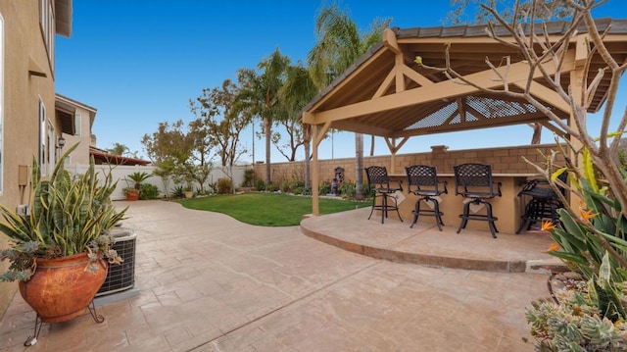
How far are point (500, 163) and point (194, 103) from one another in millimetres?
20777

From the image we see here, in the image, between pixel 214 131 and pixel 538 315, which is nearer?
pixel 538 315

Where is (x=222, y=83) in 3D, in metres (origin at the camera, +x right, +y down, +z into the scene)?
(-6.96, -7.07, 20.73)

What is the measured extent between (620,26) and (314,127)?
16.3 ft

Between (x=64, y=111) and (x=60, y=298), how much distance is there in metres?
8.25

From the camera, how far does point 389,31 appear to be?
4844 mm

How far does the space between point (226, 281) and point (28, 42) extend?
371 centimetres

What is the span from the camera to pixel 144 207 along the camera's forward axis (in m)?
10.8

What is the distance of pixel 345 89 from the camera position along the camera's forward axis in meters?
5.93

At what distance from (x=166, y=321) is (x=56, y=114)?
9.05m

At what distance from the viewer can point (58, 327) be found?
2.21 meters

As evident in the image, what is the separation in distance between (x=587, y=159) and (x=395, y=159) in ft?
27.5

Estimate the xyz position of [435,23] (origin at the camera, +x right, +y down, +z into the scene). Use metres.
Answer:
(4.70, -5.89, 10.41)

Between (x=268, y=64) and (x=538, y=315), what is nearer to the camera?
(x=538, y=315)

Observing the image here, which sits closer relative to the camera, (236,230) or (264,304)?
(264,304)

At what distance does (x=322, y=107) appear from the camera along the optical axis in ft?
20.8

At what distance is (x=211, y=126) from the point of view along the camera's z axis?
21219 mm

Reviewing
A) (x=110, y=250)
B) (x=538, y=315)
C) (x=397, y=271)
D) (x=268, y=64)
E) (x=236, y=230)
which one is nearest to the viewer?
(x=538, y=315)

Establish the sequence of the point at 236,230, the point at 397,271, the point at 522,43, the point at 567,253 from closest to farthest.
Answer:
the point at 522,43
the point at 567,253
the point at 397,271
the point at 236,230

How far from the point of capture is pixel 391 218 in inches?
242

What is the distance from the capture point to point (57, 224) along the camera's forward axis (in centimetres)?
216

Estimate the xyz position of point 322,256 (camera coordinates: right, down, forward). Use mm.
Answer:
(138, 1192, 4008)

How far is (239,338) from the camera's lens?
2.05m
